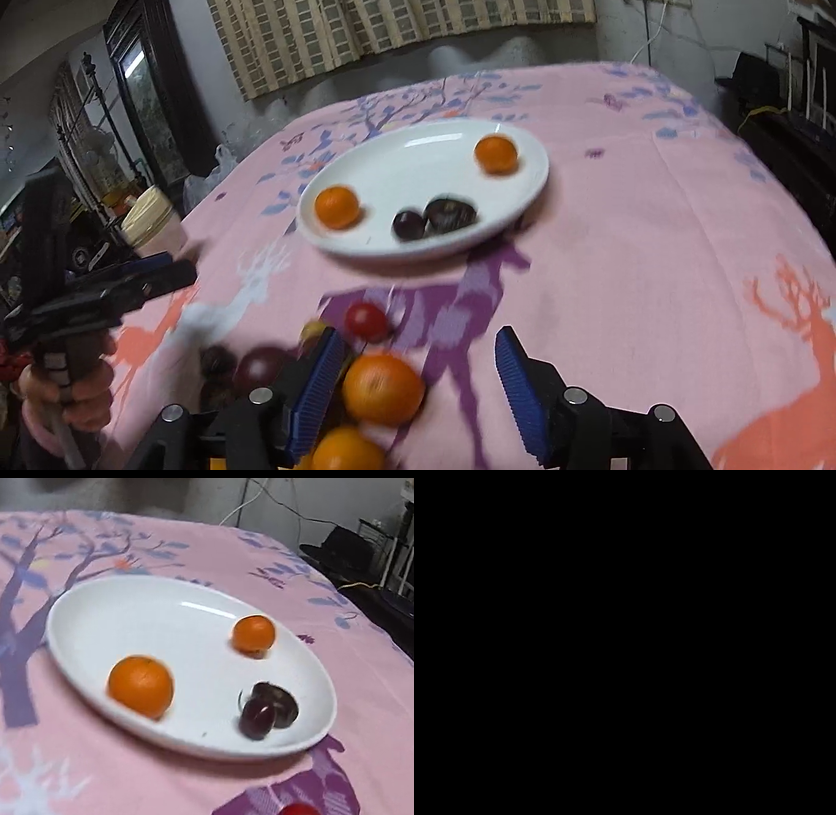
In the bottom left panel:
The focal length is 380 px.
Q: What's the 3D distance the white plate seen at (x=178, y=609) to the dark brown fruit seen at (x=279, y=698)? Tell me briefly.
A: Around 16.3 cm, point to point.
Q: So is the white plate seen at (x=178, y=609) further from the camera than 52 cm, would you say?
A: nope
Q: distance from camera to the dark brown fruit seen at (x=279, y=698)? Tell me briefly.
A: Roughly 29.8 cm.
